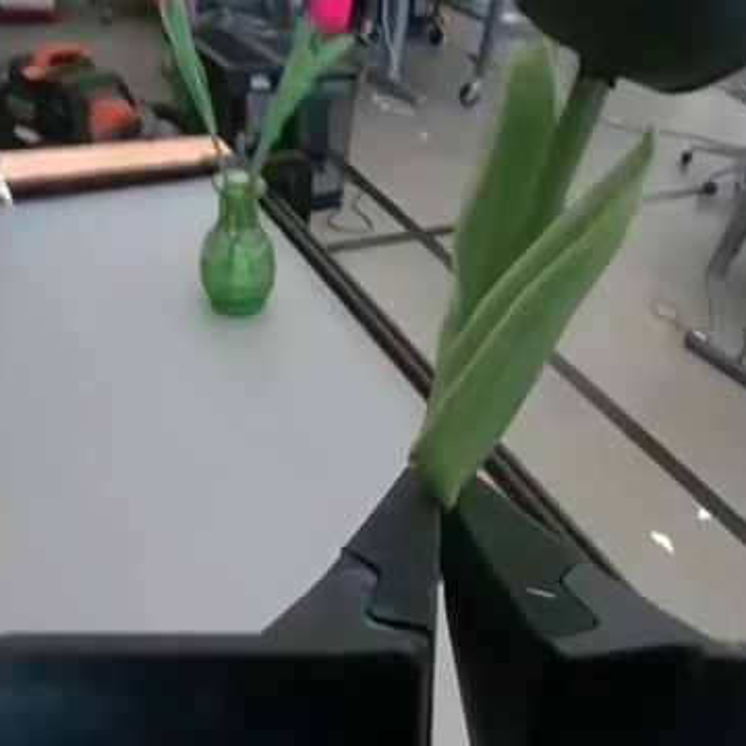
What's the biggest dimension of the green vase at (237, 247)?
Roughly 14 cm.
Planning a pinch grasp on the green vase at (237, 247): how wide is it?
I'd estimate 6 cm.
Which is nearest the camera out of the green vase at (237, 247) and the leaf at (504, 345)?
The closer one is the leaf.
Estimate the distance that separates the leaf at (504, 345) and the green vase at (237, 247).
It's about 57 cm.
